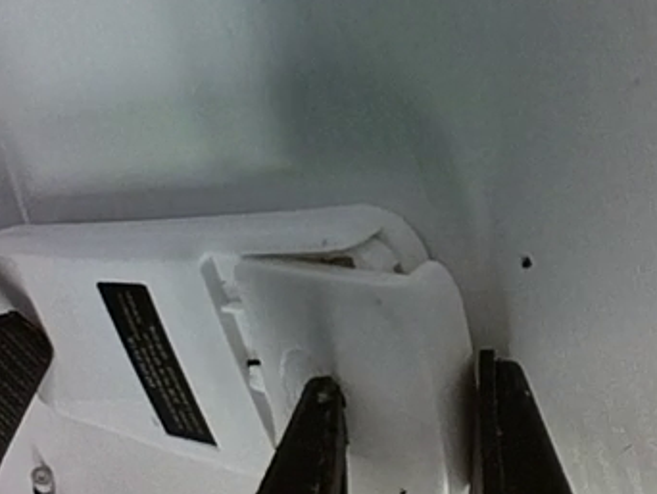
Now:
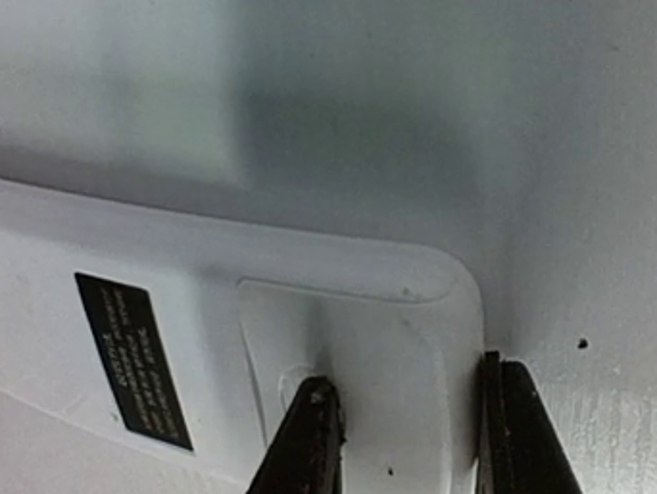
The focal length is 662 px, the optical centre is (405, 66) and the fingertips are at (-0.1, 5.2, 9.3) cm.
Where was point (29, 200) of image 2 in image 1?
[70, 235]
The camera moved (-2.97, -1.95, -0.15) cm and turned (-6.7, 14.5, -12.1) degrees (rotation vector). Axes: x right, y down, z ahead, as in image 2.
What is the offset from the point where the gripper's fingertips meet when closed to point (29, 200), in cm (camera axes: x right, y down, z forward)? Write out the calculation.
Match in image 1: (70, 235)
Lens distortion: large, but it has little effect on this depth
Corrected for the turn = (70, 235) rotated by (6.7, -14.5, 12.1) degrees = (-194, 73)
Parallax in x = -194 - 29 = -223 px
Pixels from centre = -194 - 405 = -599 px
Depth = (focal length * move right - pixels from centre * move ahead) / parallax = (662 * (-2.97) - (-599) * (-0.15)) / (-223) = (-1966.14 - 89.85) / (-223) = -2055.99 / (-223) = 9.2 cm
Right of the camera ~ -6.0 cm
Down from the camera ~ 2.1 cm
Offset = (right, down, depth) - fingertips = (-6.0, 2.1, 9.2) - (-0.1, 5.2, 9.3) = (-5.9, -3.1, -0.1) cm
Between the fingers? no
